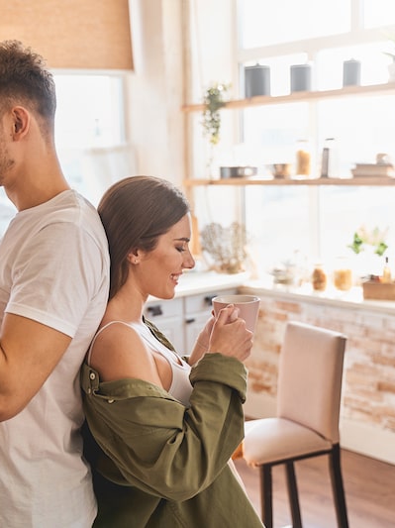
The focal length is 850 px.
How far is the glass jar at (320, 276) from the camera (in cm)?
470.7
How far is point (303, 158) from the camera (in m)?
4.867
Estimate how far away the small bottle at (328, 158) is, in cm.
470.7
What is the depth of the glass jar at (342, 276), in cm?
464.8
